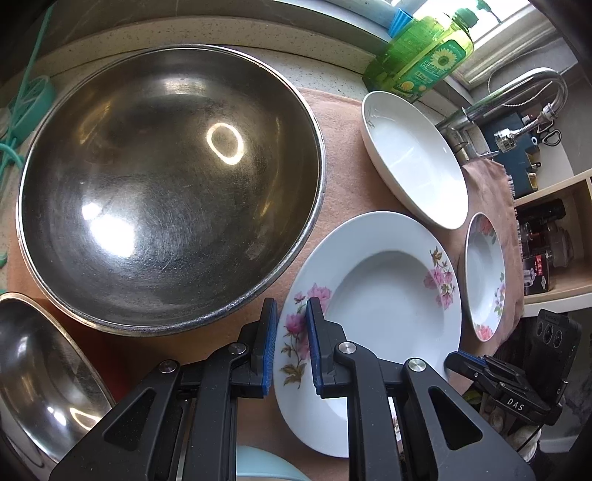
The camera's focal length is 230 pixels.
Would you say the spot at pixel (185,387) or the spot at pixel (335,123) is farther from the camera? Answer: The spot at pixel (335,123).
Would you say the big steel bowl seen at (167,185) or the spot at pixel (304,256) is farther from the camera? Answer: The spot at pixel (304,256).
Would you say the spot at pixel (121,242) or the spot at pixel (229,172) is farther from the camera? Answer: The spot at pixel (229,172).
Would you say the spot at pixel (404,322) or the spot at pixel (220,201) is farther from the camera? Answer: The spot at pixel (404,322).
